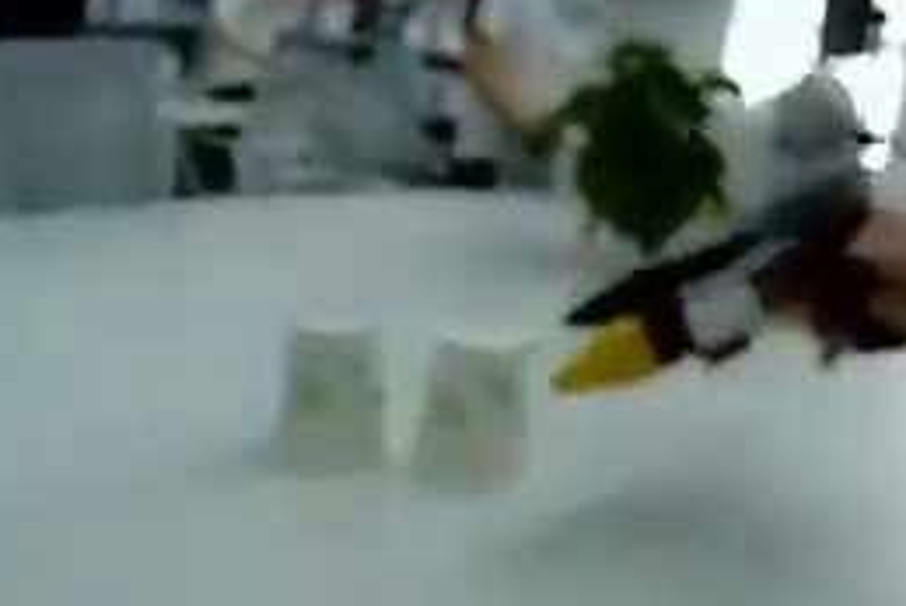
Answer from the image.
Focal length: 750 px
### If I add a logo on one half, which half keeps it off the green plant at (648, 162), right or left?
left

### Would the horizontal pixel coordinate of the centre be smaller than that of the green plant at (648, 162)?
yes

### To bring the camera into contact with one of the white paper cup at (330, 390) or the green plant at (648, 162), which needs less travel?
the white paper cup

